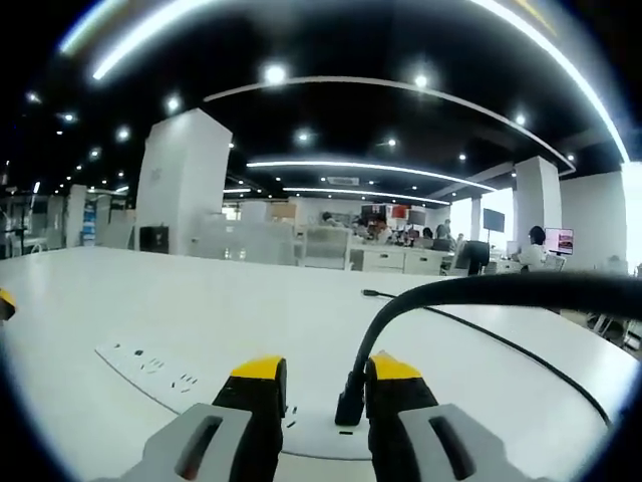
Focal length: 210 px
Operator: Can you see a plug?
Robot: Yes.
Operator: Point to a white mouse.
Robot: White mouse not visible.
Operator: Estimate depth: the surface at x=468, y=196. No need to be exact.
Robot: 4.8 m.
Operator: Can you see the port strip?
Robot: Yes.
